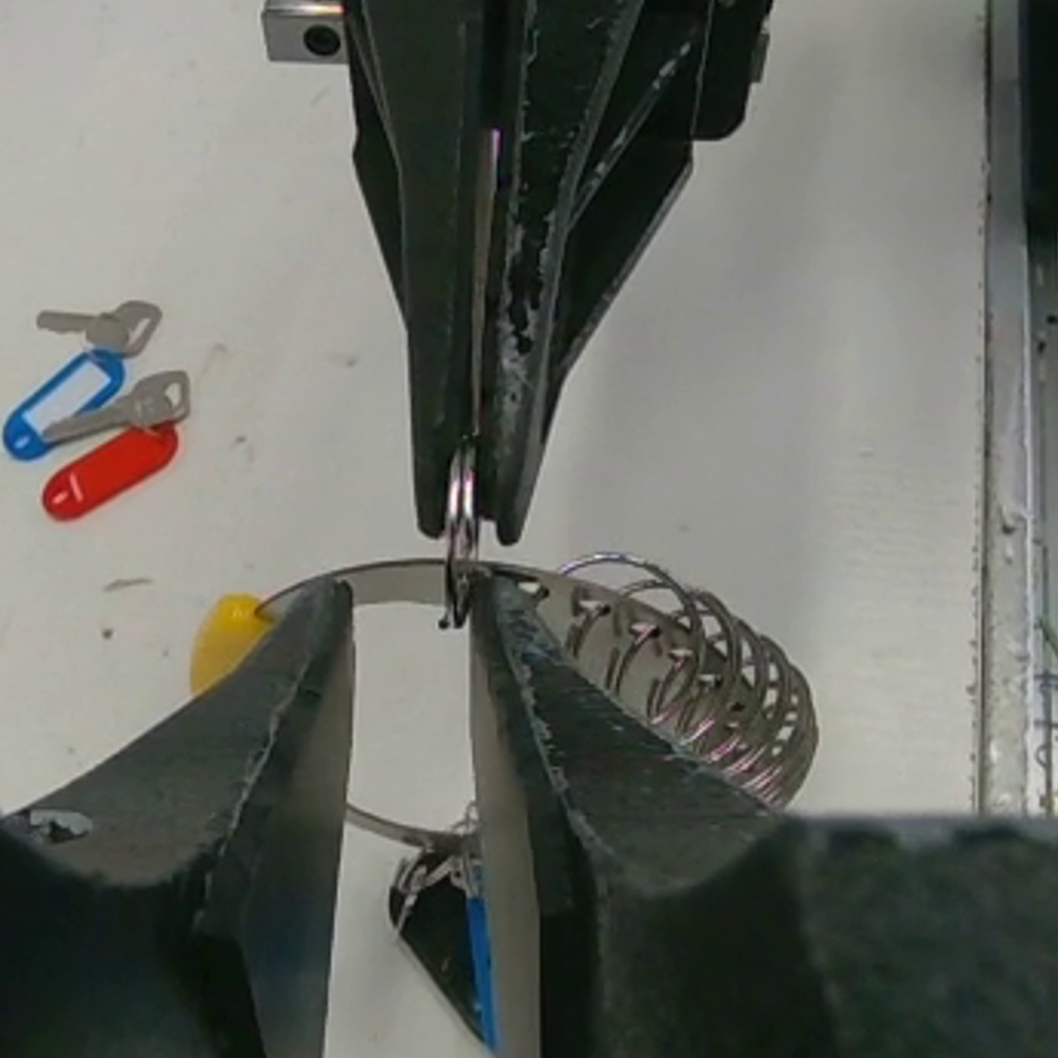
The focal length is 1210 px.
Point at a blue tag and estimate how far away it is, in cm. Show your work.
Position in the image: (90, 381)
Edge pixels: (7, 451), (116, 357)
Span in pixels = √((116 - 7)² + (451 - 357)²) = 144 px
Physical span ≈ 4.8 cm
Distance from the camera = focal length × physical span / span in pixels = 1210 × 4.8 / 144 = 40.3 cm
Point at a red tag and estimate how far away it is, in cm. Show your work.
Position in the image: (130, 458)
Edge pixels: (46, 508), (177, 429)
Span in pixels = √((177 - 46)² + (508 - 429)²) = 153 px
Physical span ≈ 4.9 cm
Distance from the camera = focal length × physical span / span in pixels = 1210 × 4.9 / 153 = 38.8 cm
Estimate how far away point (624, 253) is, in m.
0.173
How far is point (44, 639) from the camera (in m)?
0.357
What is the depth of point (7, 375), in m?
0.431
